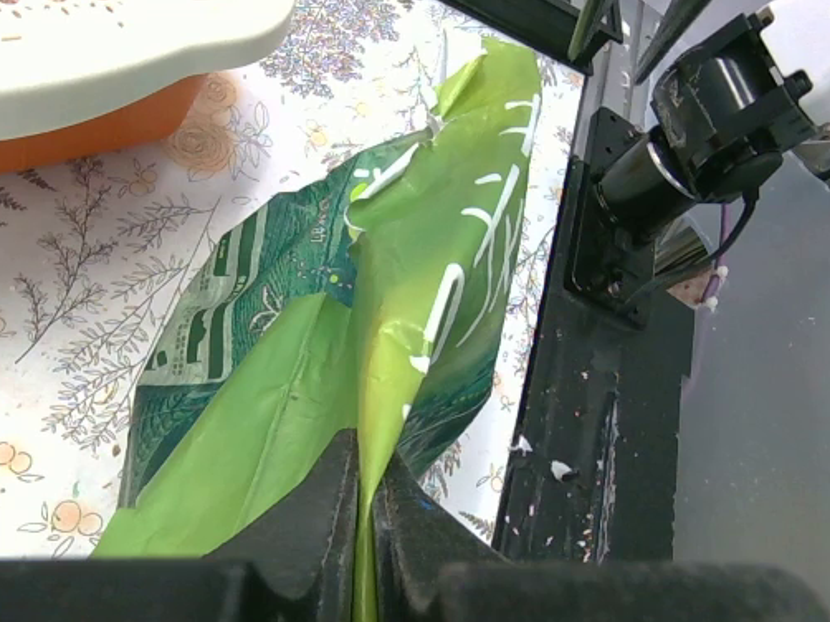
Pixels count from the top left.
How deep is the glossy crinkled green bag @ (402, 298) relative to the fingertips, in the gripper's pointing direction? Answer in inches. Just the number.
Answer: 0.6
